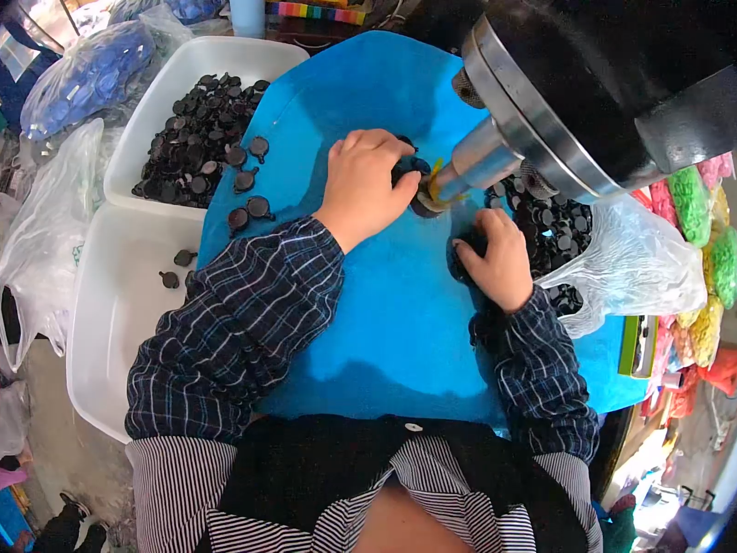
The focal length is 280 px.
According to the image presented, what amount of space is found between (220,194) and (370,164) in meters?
0.181

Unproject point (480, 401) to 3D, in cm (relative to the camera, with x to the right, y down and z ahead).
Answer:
(14.4, 15.8, 31.6)

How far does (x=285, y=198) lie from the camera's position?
0.308 meters

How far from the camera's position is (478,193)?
0.378m

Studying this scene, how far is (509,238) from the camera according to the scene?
28.9 centimetres

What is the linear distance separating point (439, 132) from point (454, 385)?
1.068 feet

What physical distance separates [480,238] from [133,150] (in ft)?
1.693

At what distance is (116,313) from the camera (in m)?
0.317

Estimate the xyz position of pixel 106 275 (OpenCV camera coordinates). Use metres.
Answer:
(-0.429, -0.003, 0.315)

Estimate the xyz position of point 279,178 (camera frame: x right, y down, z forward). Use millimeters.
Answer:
(-103, -115, 308)

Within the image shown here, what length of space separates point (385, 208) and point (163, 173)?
0.337 m

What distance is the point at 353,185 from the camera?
251 mm

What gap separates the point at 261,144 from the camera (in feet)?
0.989

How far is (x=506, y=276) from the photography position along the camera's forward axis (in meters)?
0.282

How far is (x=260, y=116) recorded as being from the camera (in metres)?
0.309

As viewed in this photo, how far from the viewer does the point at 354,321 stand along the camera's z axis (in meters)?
0.300
